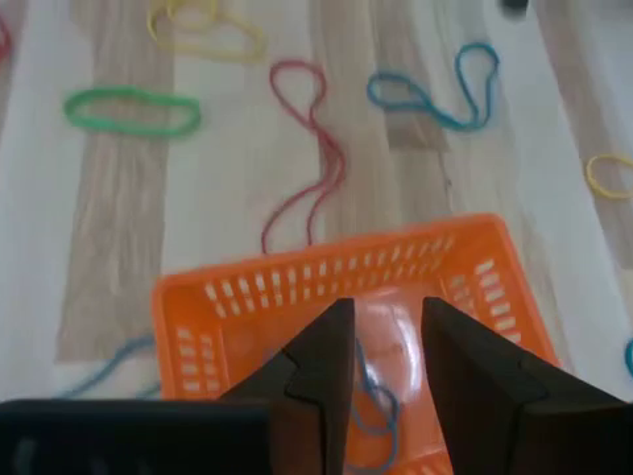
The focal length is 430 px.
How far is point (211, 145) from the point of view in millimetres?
259

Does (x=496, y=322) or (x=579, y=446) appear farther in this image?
(x=496, y=322)

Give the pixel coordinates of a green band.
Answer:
(131, 112)

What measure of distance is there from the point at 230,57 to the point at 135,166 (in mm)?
96

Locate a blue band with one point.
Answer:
(379, 404)

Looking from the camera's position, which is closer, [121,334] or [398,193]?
[121,334]

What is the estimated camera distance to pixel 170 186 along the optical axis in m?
0.248

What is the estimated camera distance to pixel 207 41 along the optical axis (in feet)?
0.937

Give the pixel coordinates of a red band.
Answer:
(326,148)

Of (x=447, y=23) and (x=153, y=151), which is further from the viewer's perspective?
(x=447, y=23)

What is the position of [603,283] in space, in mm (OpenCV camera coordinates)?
(173, 27, 243)

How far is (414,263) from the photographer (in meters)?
0.212

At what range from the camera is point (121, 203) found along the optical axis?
24.3 centimetres

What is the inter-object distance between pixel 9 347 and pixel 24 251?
4.9 cm

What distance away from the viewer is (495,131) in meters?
0.277

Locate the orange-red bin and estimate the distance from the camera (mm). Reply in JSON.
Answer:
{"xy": [235, 306], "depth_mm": 207}

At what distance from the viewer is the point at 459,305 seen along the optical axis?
0.223 m

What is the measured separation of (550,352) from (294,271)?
0.112 metres

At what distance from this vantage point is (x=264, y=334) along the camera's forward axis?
22.0 cm

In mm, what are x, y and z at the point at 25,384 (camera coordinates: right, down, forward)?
(-136, 69, 209)

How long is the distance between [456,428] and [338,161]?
200 millimetres
